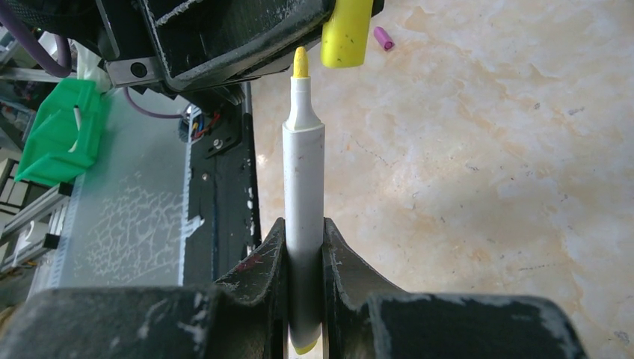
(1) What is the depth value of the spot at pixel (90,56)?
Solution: Estimated at 75.0 centimetres.
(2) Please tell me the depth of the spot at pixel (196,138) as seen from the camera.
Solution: It's about 50.1 centimetres away.
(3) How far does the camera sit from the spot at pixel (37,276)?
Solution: The spot at pixel (37,276) sits about 64.9 centimetres away.
